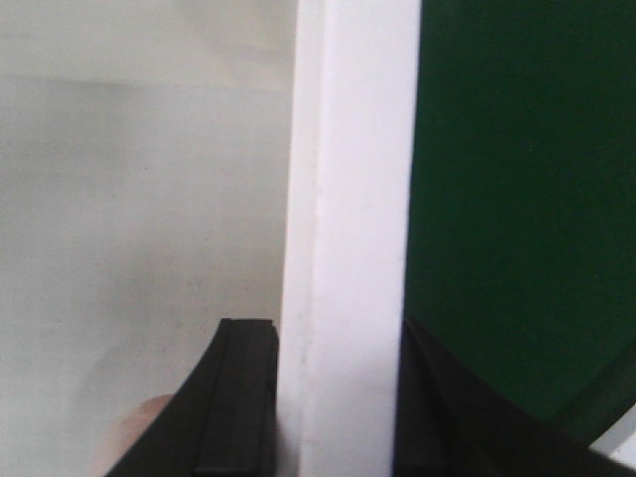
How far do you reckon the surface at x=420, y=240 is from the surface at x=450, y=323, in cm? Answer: 7.4 centimeters or so.
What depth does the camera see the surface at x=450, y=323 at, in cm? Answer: Somewhere near 41.1 centimeters.
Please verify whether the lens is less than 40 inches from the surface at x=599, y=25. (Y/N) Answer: Y.
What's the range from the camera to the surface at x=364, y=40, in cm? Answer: 8.1 centimeters or so.
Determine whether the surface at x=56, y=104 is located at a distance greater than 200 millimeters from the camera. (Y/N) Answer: Y.
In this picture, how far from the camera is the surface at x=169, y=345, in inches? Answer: I'd estimate 11.6 inches.
